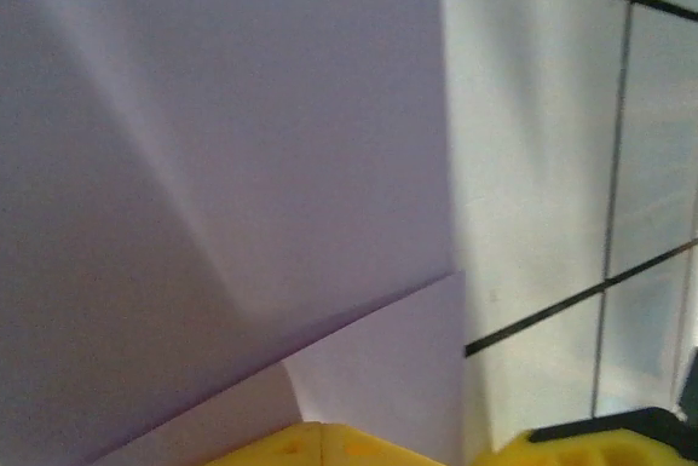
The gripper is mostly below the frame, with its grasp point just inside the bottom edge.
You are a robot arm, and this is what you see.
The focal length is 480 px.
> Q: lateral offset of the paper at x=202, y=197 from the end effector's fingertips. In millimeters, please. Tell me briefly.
19 millimetres to the left.
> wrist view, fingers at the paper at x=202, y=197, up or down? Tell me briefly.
Up, as the camera sees it.
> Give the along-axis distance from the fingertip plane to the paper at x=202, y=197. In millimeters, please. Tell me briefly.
8 millimetres in the pointing direction.
